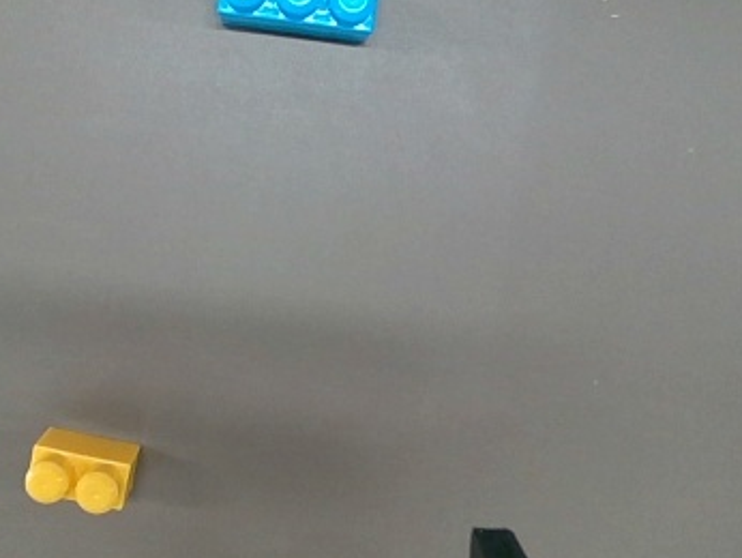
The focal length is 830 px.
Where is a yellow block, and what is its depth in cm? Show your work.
Pixel: (82, 468)
Opposite edges: (34, 461), (132, 482)
Size in pixels = sqrt((132 - 34)^2 + (482 - 461)^2) = 100 px
True size ≈ 6.2 cm
Distance = focal length * true size / size in pixels = 830 * 6.2 / 100 = 51.5 cm
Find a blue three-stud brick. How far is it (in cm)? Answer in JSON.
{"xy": [305, 3], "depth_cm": 48.7}
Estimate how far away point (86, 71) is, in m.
0.54
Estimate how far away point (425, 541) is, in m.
0.57
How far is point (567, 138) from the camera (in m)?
0.55
